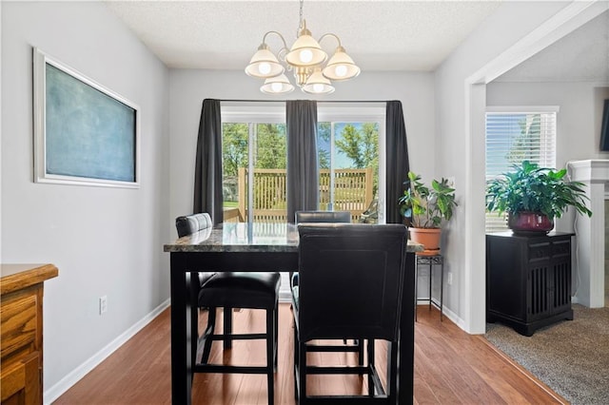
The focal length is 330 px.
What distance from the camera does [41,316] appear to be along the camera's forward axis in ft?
3.00

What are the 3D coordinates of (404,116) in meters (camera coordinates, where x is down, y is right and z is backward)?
(-0.98, 1.15, -3.80)

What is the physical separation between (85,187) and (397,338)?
85.5 inches

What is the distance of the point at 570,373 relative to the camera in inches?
88.4

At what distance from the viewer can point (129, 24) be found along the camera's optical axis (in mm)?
2779

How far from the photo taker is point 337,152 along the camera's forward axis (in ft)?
12.9

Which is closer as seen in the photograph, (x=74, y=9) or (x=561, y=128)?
(x=74, y=9)

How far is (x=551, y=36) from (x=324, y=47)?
5.91 ft

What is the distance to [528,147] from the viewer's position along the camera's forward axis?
383 centimetres

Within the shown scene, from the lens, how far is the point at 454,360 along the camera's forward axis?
7.98 feet

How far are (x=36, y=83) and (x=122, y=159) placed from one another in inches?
39.0

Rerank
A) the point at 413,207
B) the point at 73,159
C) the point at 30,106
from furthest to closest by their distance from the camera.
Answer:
the point at 413,207 > the point at 73,159 > the point at 30,106

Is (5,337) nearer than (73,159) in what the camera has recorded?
Yes

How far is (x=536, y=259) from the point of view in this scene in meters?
2.90

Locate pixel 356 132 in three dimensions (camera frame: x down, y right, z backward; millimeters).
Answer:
(-828, 614, -3932)

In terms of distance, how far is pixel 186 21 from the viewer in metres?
2.72

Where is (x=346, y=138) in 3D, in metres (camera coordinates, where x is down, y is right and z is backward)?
(-0.76, 0.50, -3.93)

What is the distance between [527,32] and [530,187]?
1297mm

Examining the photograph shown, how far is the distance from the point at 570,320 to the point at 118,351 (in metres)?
4.04

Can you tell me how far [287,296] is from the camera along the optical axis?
3.83 meters

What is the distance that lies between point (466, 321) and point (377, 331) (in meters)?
1.90

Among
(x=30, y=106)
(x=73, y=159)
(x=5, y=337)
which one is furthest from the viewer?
(x=73, y=159)

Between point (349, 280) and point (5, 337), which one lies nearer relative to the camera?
point (5, 337)
